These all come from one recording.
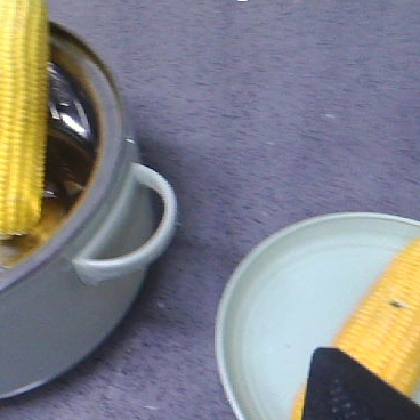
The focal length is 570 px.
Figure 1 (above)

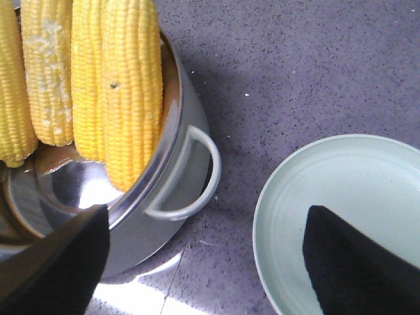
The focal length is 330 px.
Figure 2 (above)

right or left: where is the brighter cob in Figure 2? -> Left.
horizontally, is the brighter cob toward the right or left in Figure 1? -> Right.
